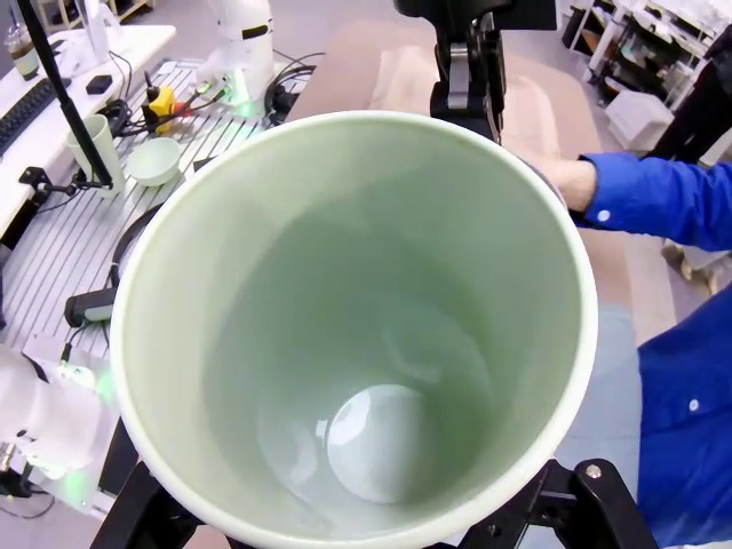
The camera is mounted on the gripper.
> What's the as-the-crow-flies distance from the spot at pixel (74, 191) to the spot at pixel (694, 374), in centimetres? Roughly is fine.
105 cm
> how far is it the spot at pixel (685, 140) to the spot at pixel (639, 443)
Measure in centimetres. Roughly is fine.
220 cm
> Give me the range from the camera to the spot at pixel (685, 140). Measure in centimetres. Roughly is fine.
176 cm
